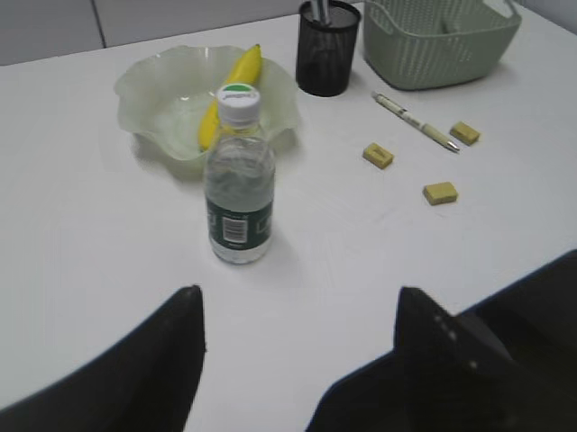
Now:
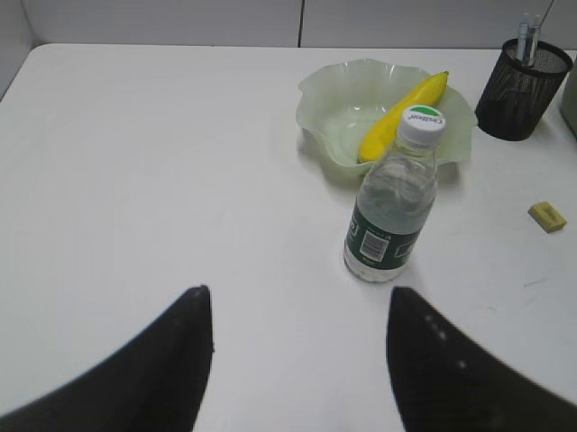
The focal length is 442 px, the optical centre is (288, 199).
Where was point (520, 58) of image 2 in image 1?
[317, 18]
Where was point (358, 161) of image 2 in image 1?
[200, 150]
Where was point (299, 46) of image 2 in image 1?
[105, 46]
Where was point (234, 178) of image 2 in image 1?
[72, 205]
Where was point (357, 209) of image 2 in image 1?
[208, 199]
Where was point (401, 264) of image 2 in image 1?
[266, 237]
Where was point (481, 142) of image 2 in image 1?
[309, 103]
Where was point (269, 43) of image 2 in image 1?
[69, 50]
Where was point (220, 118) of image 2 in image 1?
[35, 144]
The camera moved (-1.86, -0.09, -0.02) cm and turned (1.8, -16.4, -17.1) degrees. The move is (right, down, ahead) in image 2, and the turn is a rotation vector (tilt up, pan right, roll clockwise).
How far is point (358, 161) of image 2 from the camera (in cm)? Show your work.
In image 1: (200, 150)
Lens distortion: small
With the camera's turn undone = (200, 150) rotated by (-1.8, 16.4, 17.1) degrees = (342, 160)
Parallax in x = 342 - 358 = -16 px
Pixels from centre = 342 - 288 = 54 px
Depth = (focal length × move right - pixels from centre × move ahead) / parallax = (442 × (-1.86) - 54 × (-0.02)) / (-16) = (-822.12 - (-1.08)) / (-16) = -821.04 / (-16) = 51.3 cm
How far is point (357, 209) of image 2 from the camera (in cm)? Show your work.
In image 1: (208, 199)
Lens distortion: small
With the camera's turn undone = (208, 199) rotated by (-1.8, 16.4, 17.1) degrees = (335, 208)
Parallax in x = 335 - 357 = -22 px
Pixels from centre = 335 - 288 = 47 px
Depth = (focal length × move right - pixels from centre × move ahead) / parallax = (442 × (-1.86) - 47 × (-0.02)) / (-22) = (-822.12 - (-0.94)) / (-22) = -821.18 / (-22) = 37.3 cm
